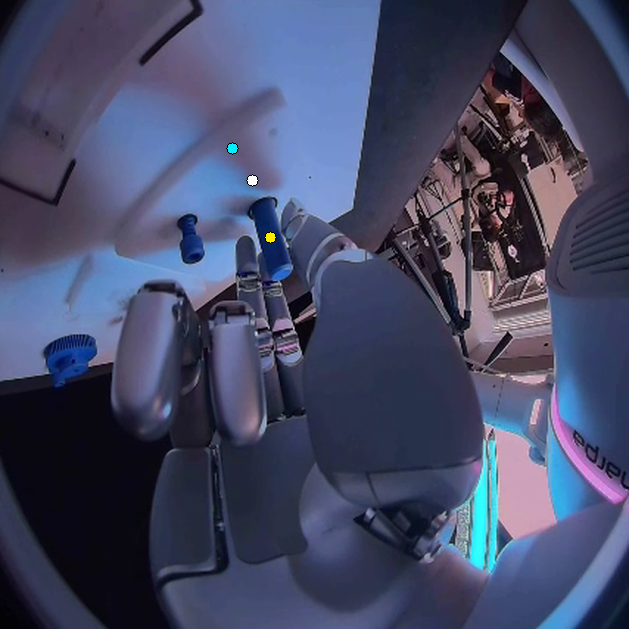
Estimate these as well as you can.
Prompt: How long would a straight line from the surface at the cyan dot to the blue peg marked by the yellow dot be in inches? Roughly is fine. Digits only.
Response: 2

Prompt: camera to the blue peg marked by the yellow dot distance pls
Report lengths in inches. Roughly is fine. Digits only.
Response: 5

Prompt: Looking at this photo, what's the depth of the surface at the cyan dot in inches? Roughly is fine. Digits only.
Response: 3

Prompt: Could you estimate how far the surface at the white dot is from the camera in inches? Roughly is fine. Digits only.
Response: 4

